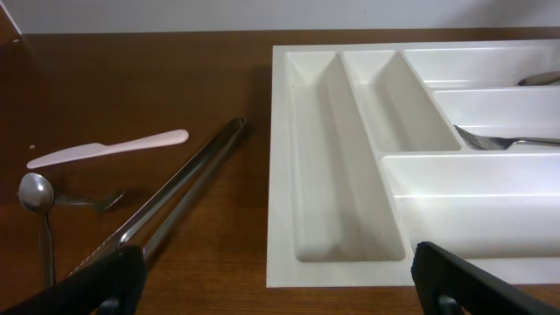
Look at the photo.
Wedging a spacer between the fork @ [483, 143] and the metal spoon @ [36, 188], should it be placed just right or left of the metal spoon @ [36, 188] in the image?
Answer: Right.
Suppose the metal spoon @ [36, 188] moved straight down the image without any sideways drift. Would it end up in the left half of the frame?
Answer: Yes.
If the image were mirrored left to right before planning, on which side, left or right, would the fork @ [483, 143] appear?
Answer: Left.
